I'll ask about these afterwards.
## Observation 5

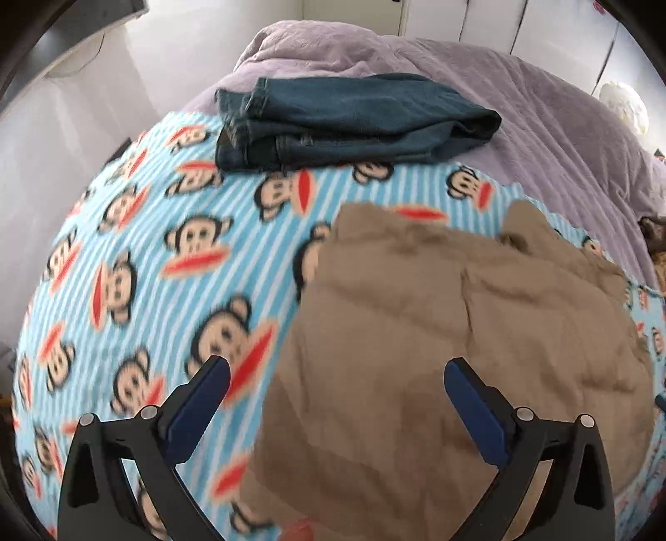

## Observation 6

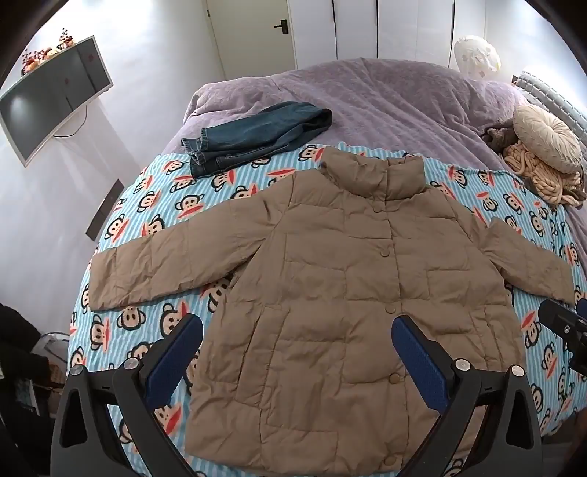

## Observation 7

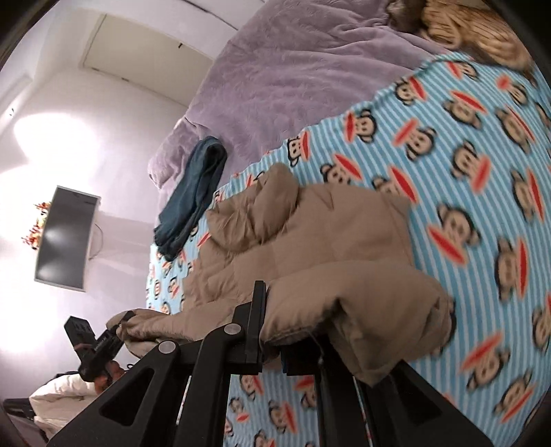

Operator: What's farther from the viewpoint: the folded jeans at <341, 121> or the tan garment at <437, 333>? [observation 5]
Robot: The folded jeans
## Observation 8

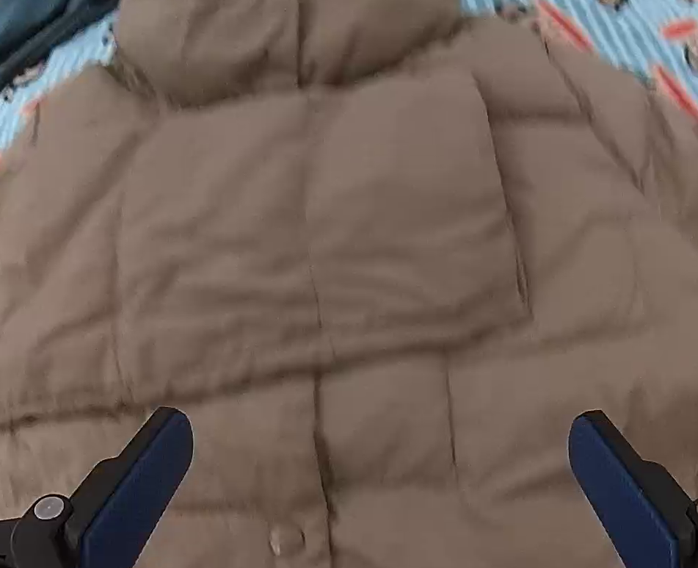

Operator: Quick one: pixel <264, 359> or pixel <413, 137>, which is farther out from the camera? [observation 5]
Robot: Pixel <413, 137>
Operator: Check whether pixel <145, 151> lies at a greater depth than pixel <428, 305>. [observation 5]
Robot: Yes
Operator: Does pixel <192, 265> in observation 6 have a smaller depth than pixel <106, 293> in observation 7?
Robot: Yes
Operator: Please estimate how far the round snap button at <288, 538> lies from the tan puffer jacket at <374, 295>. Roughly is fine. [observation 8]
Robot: About 110 mm
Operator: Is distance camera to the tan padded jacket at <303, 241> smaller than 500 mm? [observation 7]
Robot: Yes
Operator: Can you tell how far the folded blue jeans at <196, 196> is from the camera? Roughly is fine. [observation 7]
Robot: About 643 mm
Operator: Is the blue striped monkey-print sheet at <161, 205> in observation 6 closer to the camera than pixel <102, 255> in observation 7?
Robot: Yes
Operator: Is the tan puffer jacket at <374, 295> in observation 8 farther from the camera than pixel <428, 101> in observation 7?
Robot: No
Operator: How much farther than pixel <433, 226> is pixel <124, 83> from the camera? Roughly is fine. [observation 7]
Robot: About 1276 mm
